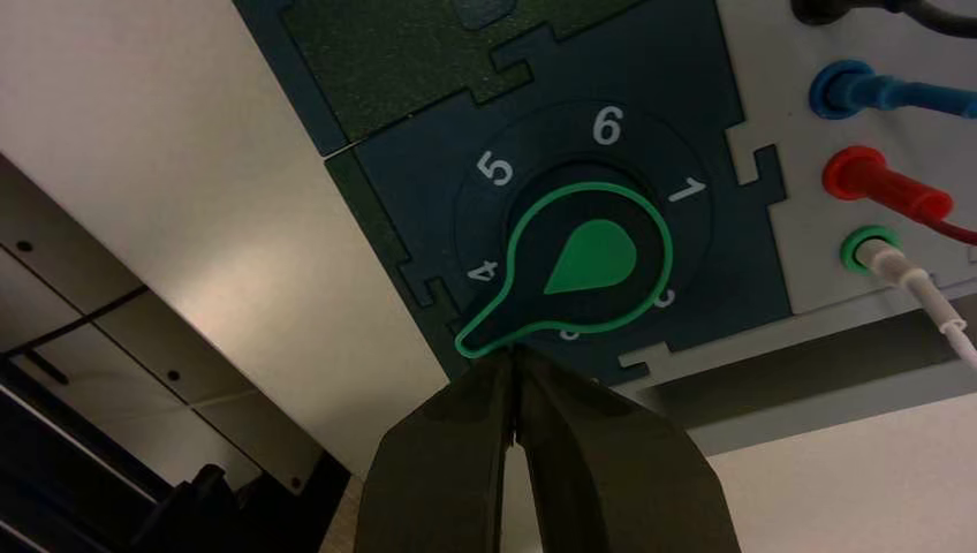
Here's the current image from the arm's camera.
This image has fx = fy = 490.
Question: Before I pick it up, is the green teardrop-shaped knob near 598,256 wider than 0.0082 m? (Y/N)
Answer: Y

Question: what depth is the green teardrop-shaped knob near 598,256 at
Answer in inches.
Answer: About 4.9 in.

